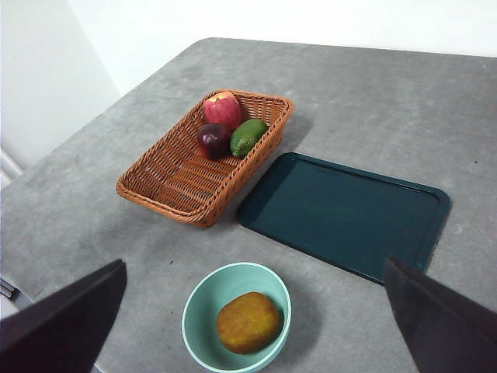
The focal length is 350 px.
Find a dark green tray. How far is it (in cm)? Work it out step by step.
Position in the image: (343, 212)
Opposite edges: (260, 177), (436, 247)
Span in the image = sqrt((436 - 260)**2 + (247 - 177)**2) = 189 px
Real span ~ 27.3 cm
Distance from the camera = focal length * real span / span in the image = 350 * 27.3 / 189 = 50.6 cm
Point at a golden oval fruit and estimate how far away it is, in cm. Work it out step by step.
Position in the image: (247, 322)
Opposite edges: (218, 338), (277, 309)
Span in the image = sqrt((277 - 218)**2 + (338 - 309)**2) = 66 px
Real span ~ 7.0 cm
Distance from the camera = focal length * real span / span in the image = 350 * 7.0 / 66 = 37.1 cm
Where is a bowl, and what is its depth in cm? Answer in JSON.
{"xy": [195, 327], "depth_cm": 39.6}
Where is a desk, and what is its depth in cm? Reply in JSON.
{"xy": [373, 93], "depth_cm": 67.6}
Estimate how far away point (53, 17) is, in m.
1.218
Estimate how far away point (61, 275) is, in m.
0.535
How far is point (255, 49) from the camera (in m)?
0.922
